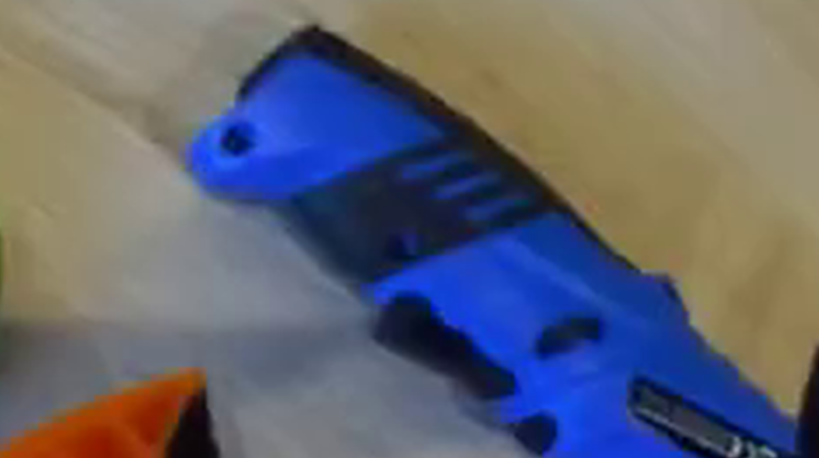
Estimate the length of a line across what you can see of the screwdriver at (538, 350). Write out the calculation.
True size ≈ 4.7 cm
Edge pixels: (488, 412), (617, 256)
Size in the image = √((617 - 488)² + (412 - 256)²) = 202 px
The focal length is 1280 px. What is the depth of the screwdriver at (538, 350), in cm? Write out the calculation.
Distance = focal length · true size / size in the image = 1280 · 4.7 / 202 = 29.8 cm
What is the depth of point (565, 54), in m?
0.339
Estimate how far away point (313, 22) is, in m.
0.311
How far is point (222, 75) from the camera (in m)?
0.301
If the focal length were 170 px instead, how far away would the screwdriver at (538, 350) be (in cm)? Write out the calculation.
Distance = focal length · true size / size in the image = 170 · 4.7 / 202 = 4.0 cm
